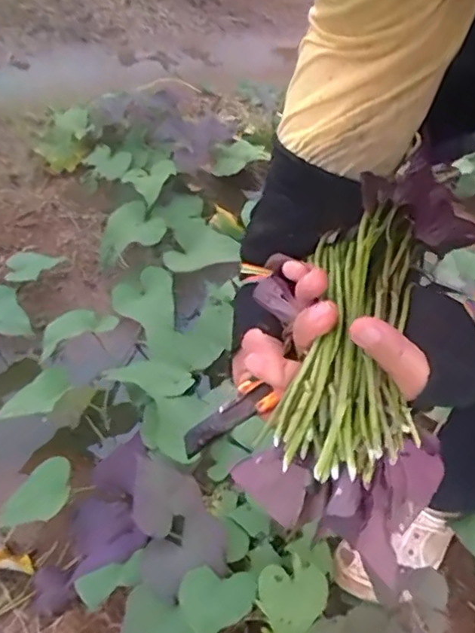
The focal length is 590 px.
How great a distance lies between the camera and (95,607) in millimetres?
712

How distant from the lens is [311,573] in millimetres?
643

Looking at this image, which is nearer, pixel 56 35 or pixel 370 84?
pixel 370 84

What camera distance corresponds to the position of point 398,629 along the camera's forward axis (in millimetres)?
580

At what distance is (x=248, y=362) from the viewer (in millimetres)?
373

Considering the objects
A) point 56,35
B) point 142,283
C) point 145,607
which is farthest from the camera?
point 56,35

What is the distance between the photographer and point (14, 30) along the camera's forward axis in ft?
6.758

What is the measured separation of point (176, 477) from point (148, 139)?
0.743 metres

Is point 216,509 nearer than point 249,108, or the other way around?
point 216,509

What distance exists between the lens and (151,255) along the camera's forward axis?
1.157 metres

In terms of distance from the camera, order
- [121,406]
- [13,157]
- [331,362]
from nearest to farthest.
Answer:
[331,362]
[121,406]
[13,157]

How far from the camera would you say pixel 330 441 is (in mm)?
346

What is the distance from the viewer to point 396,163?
1.473 feet

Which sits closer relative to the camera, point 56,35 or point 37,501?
point 37,501

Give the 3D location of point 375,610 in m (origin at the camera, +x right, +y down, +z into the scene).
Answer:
(0.142, 0.302, 0.606)

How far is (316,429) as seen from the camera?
0.360m

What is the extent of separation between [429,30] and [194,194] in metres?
0.848

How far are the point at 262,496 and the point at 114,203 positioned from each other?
899 mm

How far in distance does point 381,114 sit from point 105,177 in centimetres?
87.9

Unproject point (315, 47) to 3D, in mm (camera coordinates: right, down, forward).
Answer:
(56, -193, 423)

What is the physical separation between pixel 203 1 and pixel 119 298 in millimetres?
1534

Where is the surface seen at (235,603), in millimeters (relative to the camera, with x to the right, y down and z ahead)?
(-1, 296, 613)

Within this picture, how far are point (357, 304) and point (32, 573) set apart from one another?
638mm
